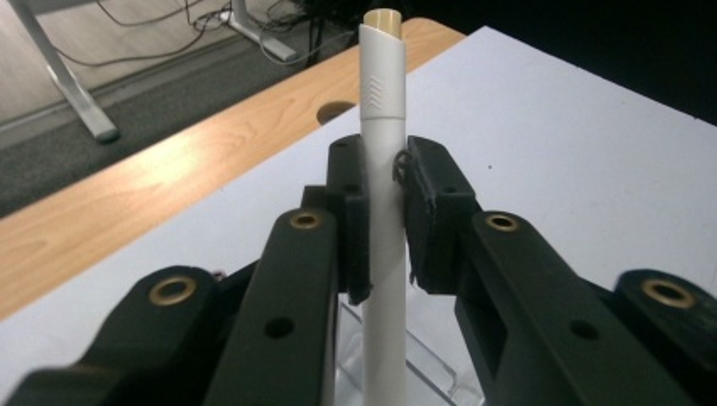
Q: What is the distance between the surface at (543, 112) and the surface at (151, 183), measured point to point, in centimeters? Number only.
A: 36.7
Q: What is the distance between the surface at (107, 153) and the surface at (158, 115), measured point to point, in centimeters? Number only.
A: 21.7
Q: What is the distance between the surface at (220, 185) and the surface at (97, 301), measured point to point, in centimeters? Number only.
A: 12.2
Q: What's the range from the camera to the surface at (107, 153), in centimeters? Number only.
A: 115.1
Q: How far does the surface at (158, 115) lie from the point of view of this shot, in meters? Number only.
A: 1.281
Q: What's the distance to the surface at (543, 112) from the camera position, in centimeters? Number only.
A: 36.4
